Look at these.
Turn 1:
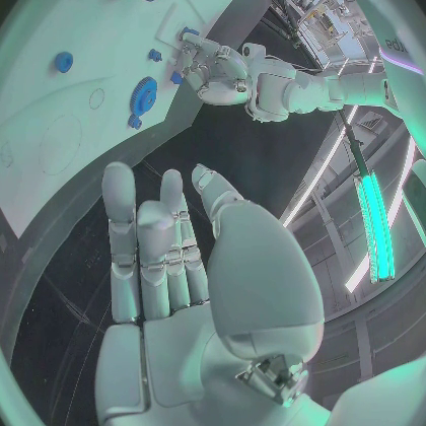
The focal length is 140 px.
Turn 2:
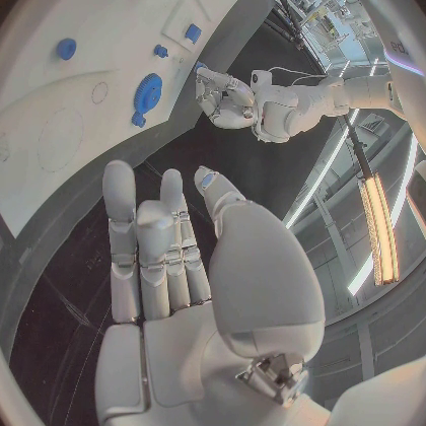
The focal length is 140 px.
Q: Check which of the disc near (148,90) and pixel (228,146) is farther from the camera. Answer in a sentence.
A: Pixel (228,146), it's more distant.
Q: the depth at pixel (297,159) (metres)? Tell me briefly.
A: Roughly 1.151 m.
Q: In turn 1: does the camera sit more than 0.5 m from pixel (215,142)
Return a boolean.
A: True
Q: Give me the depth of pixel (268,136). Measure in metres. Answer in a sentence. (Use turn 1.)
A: I'd say 1.070 m.
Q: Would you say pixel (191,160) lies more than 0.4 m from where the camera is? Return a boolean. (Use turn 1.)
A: True
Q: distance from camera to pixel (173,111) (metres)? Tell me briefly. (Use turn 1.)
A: Depth: 0.403 m.
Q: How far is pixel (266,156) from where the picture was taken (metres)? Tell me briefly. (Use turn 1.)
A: Somewhere near 1.143 m.
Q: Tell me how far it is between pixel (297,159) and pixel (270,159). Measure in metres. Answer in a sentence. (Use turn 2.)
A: That's roughly 0.310 m.
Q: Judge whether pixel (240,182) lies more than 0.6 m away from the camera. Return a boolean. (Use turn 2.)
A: True
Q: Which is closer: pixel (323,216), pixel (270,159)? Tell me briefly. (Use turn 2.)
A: Looks like pixel (270,159).
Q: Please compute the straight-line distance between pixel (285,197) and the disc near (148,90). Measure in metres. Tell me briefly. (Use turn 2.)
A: Estimated: 1.411 m.
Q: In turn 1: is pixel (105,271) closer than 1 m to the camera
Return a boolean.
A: True
